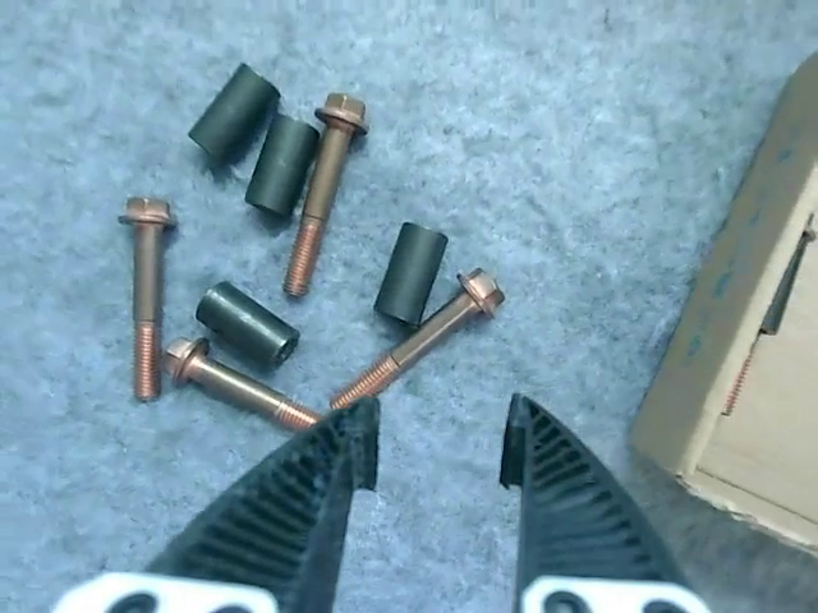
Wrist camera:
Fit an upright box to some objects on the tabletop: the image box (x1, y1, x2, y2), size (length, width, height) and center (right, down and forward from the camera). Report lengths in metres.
1. dark green cylinder: [189, 64, 280, 165]; [0.035, 0.018, 0.015]; [-0.063, -0.069, 0.218] m

